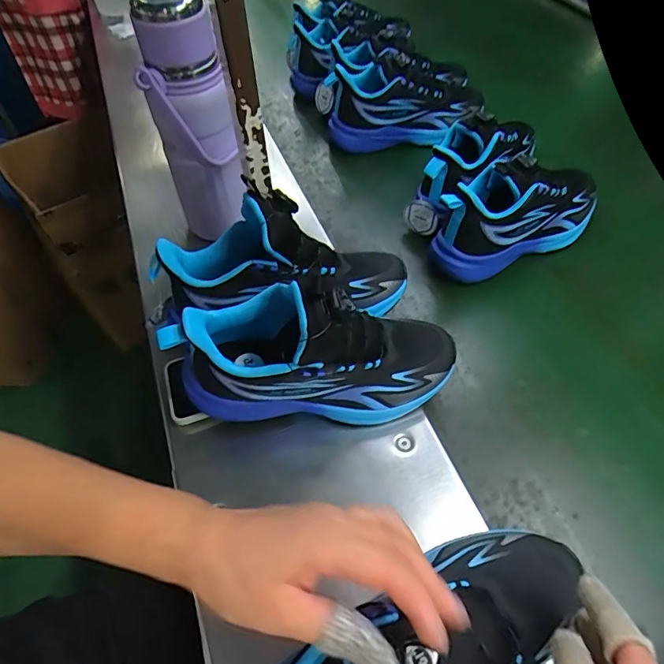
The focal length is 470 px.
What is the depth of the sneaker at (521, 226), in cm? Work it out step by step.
Edge pixels: (429, 250), (595, 183)
Physical size parallel to the image plane ≈ 21.8 cm
Size in pixels = √((595 - 429)² + (250 - 183)²) = 179 px
Distance from the camera = focal length × physical size / size in pixels = 470 × 21.8 / 179 = 57.2 cm
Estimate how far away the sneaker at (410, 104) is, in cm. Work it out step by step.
Edge pixels: (317, 109), (481, 93)
Physical size parallel to the image plane ≈ 25.9 cm
Size in pixels = √((481 - 317)² + (109 - 93)²) = 165 px
Distance from the camera = focal length × physical size / size in pixels = 470 × 25.9 / 165 = 73.8 cm
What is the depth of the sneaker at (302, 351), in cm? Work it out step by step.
Edge pixels: (185, 342), (457, 350)
Physical size parallel to the image plane ≈ 23.2 cm
Size in pixels = √((457 - 185)² + (350 - 342)²) = 272 px
Distance from the camera = focal length × physical size / size in pixels = 470 × 23.2 / 272 = 40.1 cm
